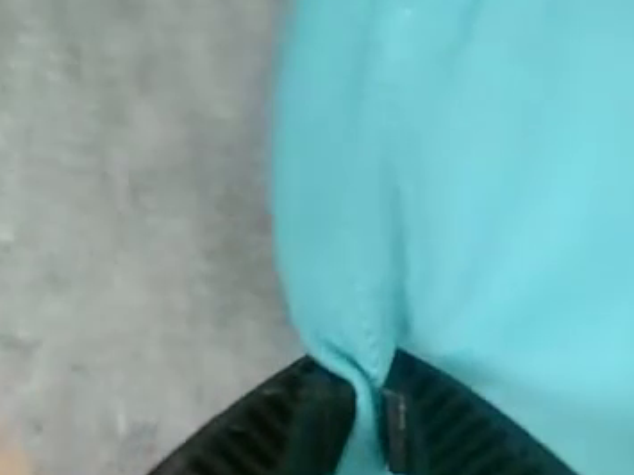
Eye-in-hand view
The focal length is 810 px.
Measured in 3D, the distance from the teal shirt at pixel (611, 165) to the point at (277, 461) is 5.7 cm.
Taking depth into account, the point at (347, 268) and the point at (277, 409) are 2.2 cm apart.
Along the camera's viewing axis, the point at (352, 281) is 11.5 cm out.
The point at (347, 268) lies at roughly 11.5 cm from the camera.
The vector from the point at (615, 0) to the point at (227, 466) has a length of 7.3 cm.
From the camera's viewpoint, the farther of the point at (615, 0) and the point at (277, 409) is the point at (277, 409).
The teal shirt at pixel (611, 165) lies at roughly 9.9 cm from the camera.
The camera sees the point at (227, 466) at a depth of 10.4 cm.
